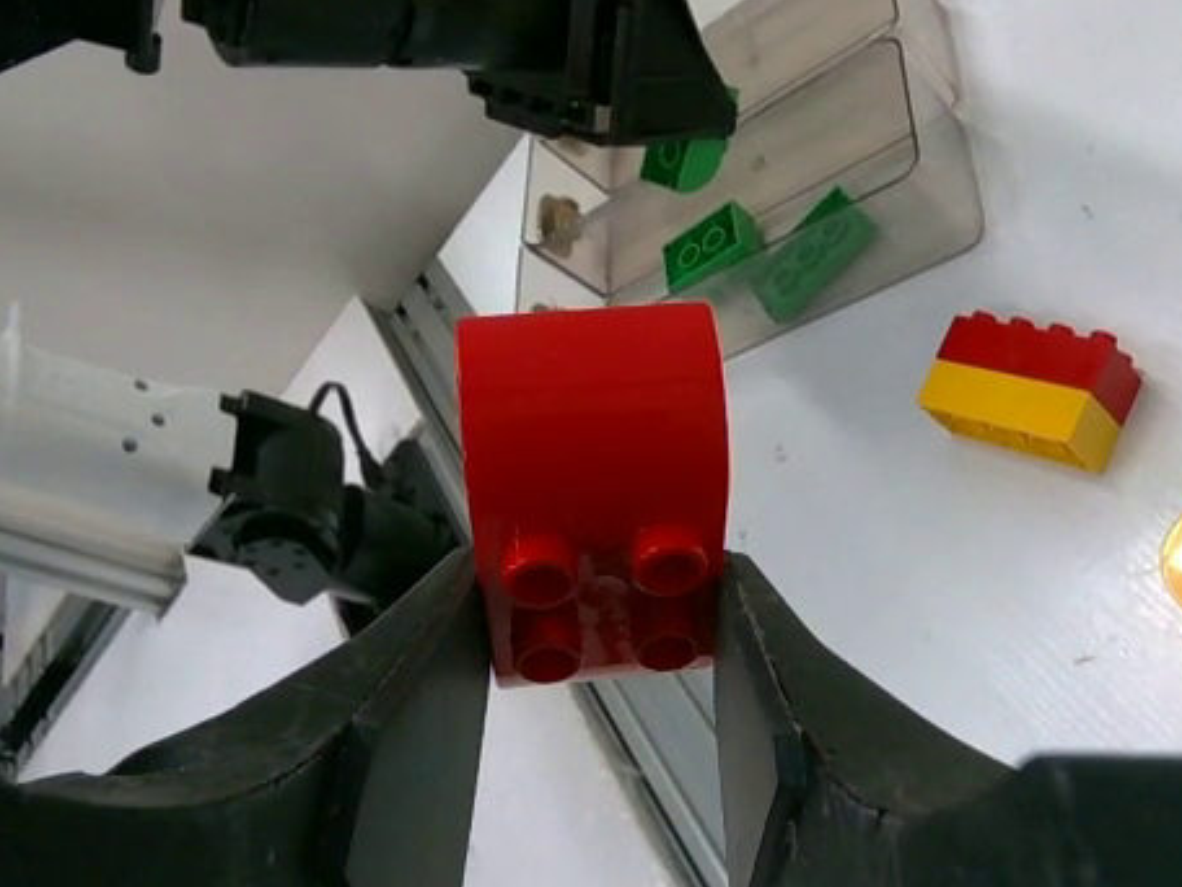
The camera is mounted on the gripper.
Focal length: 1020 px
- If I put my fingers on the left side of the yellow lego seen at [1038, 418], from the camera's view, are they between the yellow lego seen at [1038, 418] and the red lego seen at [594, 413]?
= yes
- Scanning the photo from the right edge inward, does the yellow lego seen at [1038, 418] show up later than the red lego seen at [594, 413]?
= no
